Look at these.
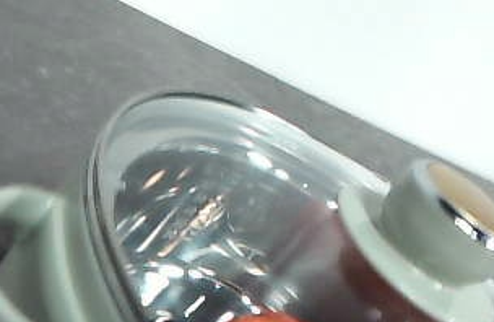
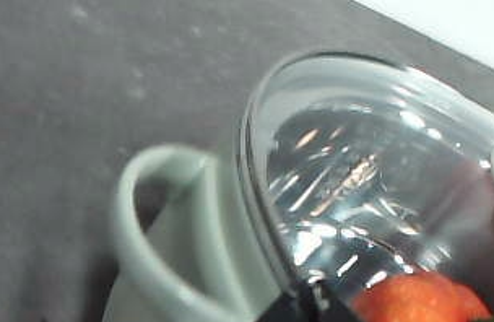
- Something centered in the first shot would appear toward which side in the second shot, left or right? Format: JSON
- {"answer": "right"}
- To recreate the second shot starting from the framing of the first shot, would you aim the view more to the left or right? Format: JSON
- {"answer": "left"}
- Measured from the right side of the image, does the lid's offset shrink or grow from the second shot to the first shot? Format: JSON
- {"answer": "grow"}
